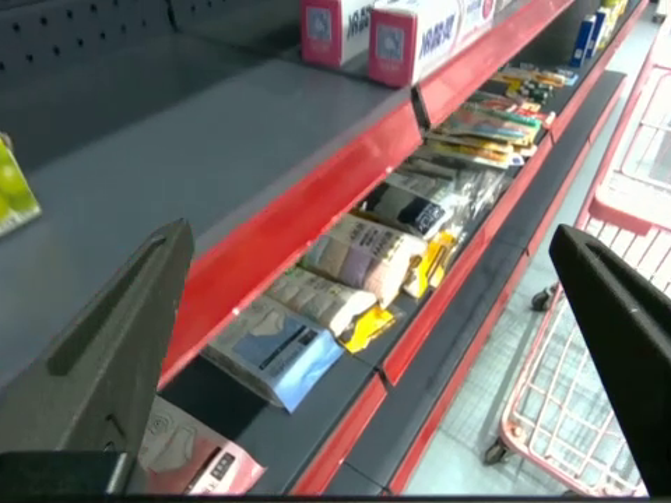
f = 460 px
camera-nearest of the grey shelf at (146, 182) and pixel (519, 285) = The grey shelf at (146, 182)
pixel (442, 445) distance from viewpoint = 41.3 in
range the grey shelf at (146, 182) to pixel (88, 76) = 8.3 in
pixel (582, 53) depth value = 51.8 in
